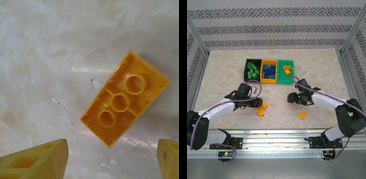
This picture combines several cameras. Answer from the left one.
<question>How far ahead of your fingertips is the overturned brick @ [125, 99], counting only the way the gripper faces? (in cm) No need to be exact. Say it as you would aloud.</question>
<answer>Two centimetres</answer>
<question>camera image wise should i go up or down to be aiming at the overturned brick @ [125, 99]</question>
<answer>Up</answer>
